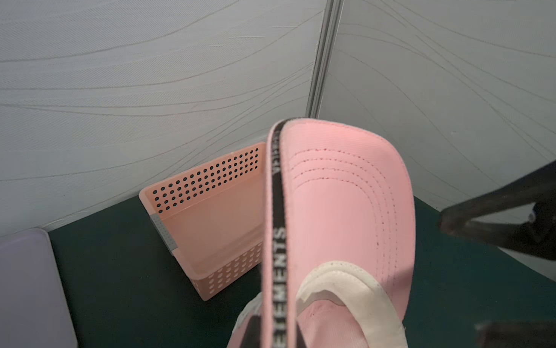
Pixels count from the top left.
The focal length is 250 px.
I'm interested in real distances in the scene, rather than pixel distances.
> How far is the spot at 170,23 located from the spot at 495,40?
0.601 metres
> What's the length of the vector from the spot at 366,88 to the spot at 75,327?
0.772 metres
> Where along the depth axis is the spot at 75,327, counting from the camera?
0.345 metres
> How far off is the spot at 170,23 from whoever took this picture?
0.454 metres
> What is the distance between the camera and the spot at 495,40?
0.498 metres
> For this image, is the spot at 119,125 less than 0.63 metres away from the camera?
yes
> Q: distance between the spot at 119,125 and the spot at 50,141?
0.105 metres
